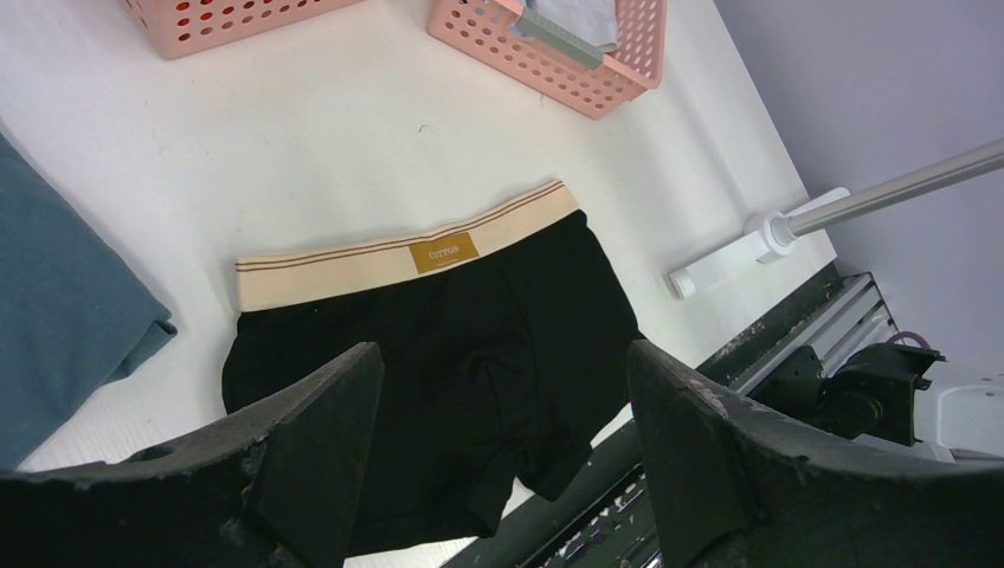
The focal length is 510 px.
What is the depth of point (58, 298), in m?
0.265
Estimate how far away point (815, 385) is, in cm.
49.5
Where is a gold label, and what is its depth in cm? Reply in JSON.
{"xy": [437, 253], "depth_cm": 40.1}
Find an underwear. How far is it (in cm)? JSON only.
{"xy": [486, 301], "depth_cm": 40.9}
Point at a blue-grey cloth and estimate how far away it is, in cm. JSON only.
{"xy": [85, 326], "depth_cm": 26.9}
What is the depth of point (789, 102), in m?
0.711
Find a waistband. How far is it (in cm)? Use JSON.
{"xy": [290, 278], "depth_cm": 34.7}
